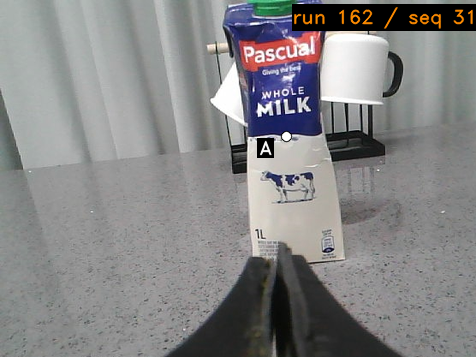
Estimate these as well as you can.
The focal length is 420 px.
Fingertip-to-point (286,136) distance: 19 centimeters.
